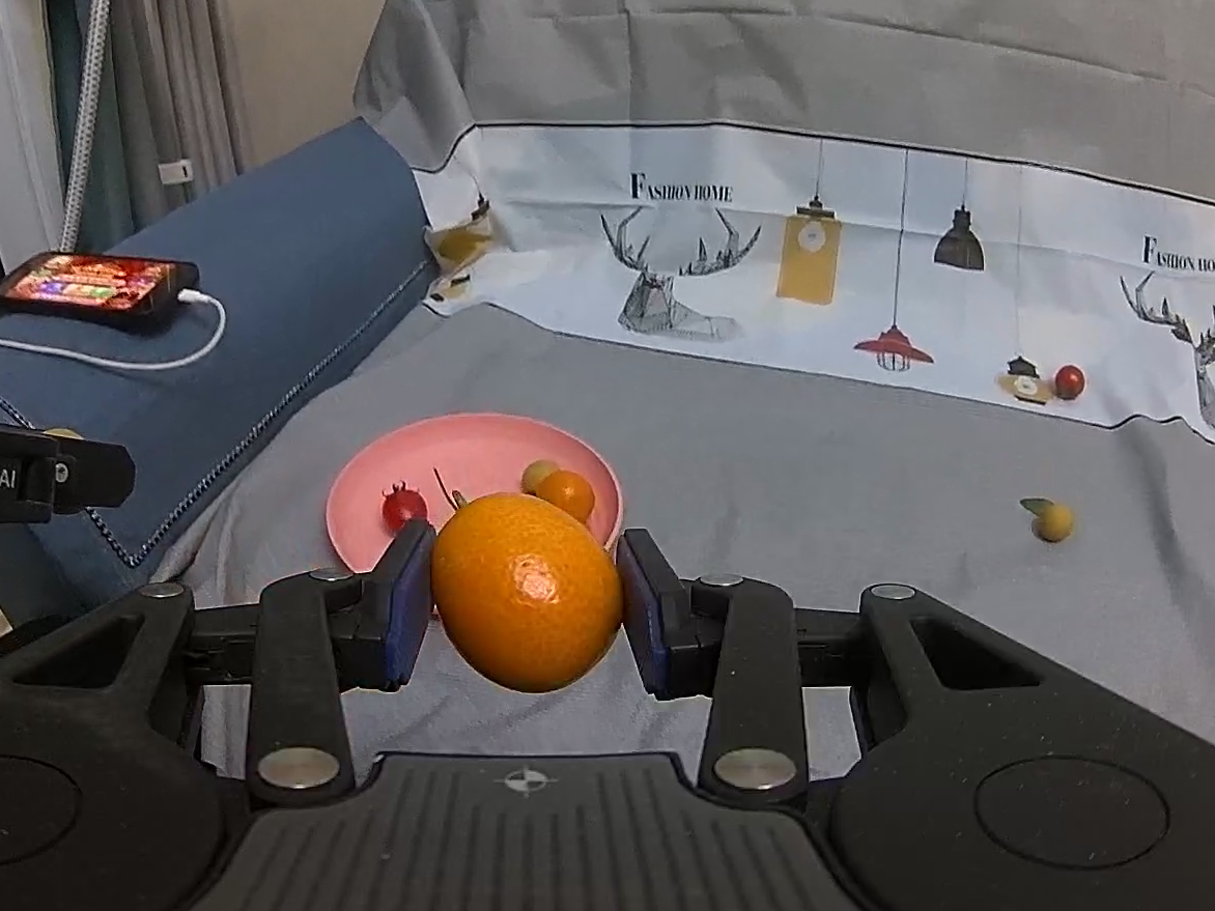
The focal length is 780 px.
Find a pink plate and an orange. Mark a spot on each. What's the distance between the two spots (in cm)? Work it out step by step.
Pink plate: pixel (481, 451), depth ≈ 58.7 cm
Orange: pixel (527, 596), depth ≈ 11.8 cm
Gap in the image plane ≈ 4.8 cm
Depth gap = 58.7 − 11.8 = 46.9 cm
Distance = √(gap in the image plane² + depth gap²) = √(4.8² + 46.9²) = 47.1 cm
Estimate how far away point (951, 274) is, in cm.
73.5
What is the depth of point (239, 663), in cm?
9.0
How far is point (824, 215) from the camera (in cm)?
77.7
